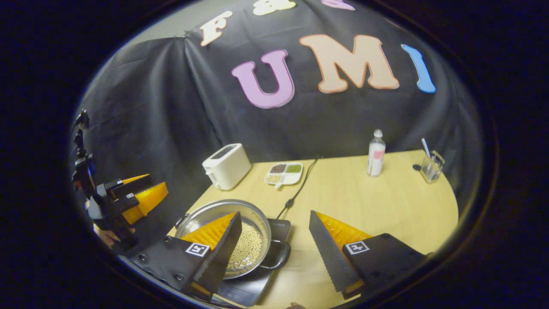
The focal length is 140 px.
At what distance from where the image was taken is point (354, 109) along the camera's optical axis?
0.476 meters

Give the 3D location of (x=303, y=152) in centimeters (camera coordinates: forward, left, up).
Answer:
(68.2, -14.1, 3.1)

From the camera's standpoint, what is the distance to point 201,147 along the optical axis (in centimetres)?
69.9

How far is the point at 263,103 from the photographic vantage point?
0.592 m

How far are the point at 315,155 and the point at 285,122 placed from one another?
0.235 metres

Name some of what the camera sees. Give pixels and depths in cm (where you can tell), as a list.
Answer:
- black induction cooktop (281, 227): 30.3 cm
- steel pot (214, 211): 32.3 cm
- white toaster (226, 167): 54.0 cm
- black cable (298, 191)
- bottle (375, 159): 38.9 cm
- straw (426, 148)

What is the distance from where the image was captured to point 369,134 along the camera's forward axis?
1.664 feet

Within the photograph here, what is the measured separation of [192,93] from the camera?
2.012ft

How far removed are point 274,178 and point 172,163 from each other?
51.8cm

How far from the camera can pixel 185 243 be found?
0.205 ft

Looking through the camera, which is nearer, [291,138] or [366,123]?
[366,123]

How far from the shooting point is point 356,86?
41.3 cm

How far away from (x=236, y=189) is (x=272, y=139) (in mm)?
330

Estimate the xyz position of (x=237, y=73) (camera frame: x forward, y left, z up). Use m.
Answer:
(0.524, 0.181, 0.464)

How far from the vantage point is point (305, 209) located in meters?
0.401

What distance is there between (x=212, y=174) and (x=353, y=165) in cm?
59.7

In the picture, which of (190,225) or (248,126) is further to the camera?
(248,126)

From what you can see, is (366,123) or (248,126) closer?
(366,123)
